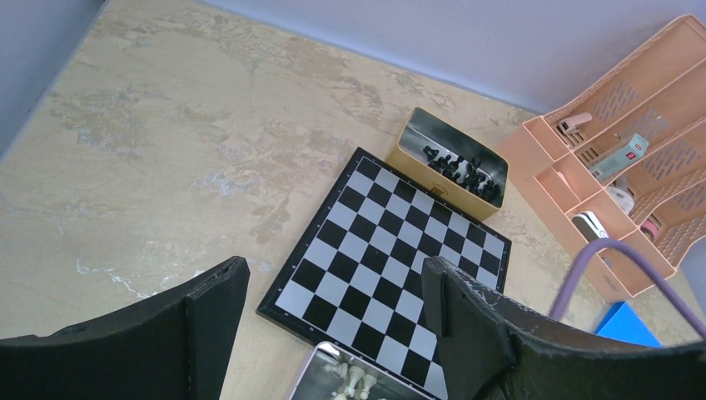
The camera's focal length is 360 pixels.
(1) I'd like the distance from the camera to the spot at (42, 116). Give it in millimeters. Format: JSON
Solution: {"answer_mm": 412}
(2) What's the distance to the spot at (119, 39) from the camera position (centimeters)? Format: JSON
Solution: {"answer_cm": 50.2}
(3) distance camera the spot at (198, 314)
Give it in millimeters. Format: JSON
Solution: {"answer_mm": 99}
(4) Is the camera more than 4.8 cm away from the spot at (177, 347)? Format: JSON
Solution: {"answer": true}
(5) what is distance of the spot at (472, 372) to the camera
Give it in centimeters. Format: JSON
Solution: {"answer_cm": 9.4}
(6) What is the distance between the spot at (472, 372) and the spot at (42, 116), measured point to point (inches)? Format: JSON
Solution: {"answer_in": 20.9}
